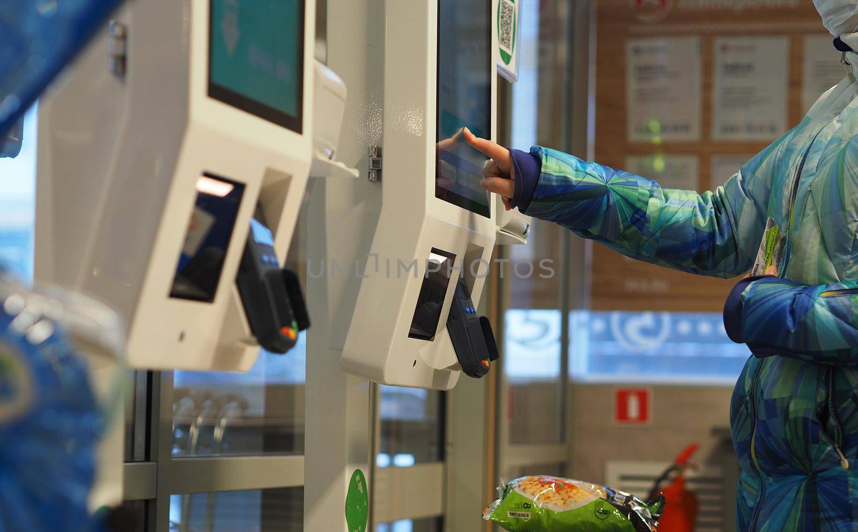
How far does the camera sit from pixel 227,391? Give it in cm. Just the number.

359.8

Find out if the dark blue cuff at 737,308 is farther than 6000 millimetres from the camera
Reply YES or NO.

NO

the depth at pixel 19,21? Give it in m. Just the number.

1.612

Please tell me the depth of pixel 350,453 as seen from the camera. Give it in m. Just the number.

2.745

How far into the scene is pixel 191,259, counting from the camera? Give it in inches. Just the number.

77.6

